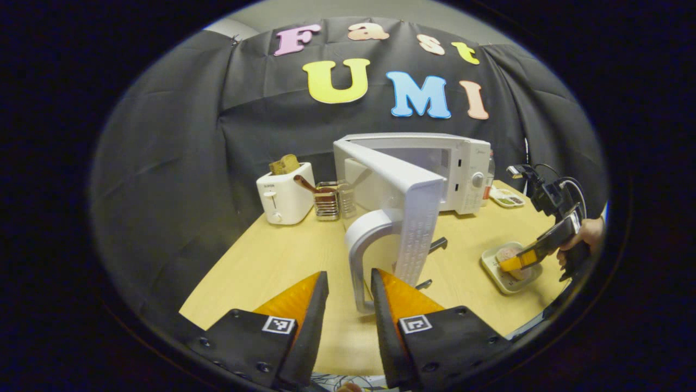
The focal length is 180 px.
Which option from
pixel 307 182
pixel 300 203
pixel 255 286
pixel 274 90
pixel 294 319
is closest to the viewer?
pixel 294 319

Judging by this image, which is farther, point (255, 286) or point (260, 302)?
point (255, 286)

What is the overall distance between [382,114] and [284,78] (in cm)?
57.7

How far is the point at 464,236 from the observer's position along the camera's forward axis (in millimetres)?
400

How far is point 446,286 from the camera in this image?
266mm

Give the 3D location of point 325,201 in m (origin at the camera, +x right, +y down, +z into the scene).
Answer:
(-0.068, 0.005, 0.539)

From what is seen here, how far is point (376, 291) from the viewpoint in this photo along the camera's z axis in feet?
0.34

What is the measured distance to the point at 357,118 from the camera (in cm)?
79.9

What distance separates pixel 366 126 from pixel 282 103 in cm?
46.0

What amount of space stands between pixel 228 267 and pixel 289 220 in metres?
0.26

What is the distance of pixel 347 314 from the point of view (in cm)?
24.4

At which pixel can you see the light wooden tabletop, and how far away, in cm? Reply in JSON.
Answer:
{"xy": [283, 261], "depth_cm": 39.0}

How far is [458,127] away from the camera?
810mm

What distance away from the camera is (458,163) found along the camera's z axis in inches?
16.62

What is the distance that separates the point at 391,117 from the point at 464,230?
0.71 metres

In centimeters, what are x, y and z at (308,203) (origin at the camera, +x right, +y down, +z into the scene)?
(-14.1, 1.7, 61.0)

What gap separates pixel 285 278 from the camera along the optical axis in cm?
33.5

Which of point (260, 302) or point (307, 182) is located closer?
point (260, 302)
